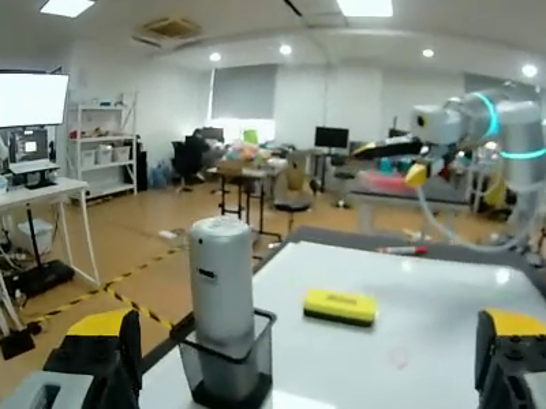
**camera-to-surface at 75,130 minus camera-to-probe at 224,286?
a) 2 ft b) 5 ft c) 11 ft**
c)

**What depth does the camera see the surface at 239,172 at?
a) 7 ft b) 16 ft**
a)

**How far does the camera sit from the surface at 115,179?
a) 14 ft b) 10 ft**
a)

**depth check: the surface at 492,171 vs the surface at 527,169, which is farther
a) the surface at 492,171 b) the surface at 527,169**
a)

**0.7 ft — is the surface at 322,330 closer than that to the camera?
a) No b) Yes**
a)

